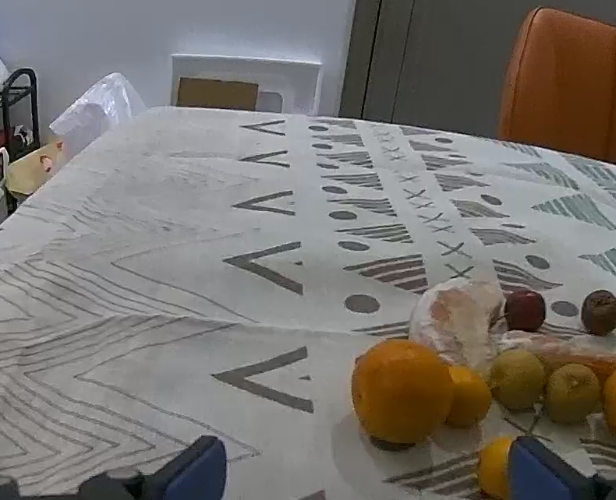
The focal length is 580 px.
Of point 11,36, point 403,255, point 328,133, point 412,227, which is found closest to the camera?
point 403,255

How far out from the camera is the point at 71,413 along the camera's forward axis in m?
0.217

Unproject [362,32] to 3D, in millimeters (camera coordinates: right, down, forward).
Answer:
(151, -665, 1674)

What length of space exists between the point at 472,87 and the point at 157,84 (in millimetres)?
992

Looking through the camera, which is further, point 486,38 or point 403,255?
point 486,38

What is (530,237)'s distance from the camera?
1.280 ft

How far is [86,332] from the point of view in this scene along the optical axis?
262mm

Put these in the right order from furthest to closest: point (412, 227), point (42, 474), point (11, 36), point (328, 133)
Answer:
point (11, 36) > point (328, 133) > point (412, 227) > point (42, 474)

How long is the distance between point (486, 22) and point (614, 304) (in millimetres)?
1579

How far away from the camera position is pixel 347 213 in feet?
1.288

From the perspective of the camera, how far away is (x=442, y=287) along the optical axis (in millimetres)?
299

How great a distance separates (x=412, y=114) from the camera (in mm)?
1794

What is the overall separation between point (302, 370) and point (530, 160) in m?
0.400

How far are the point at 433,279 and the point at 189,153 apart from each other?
0.801ft

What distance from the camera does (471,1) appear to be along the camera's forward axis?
161.4 cm

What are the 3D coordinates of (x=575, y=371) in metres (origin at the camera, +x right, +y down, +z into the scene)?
(0.121, 0.054, 0.239)

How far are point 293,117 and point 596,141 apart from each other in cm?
54.4

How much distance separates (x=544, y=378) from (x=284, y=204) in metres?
0.217

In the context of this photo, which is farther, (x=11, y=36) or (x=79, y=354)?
(x=11, y=36)

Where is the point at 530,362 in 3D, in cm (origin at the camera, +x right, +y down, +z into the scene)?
(10.1, 5.0, 24.6)

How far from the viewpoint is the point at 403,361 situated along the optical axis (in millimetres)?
215

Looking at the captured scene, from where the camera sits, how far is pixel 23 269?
301 millimetres

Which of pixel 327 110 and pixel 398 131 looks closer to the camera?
pixel 398 131
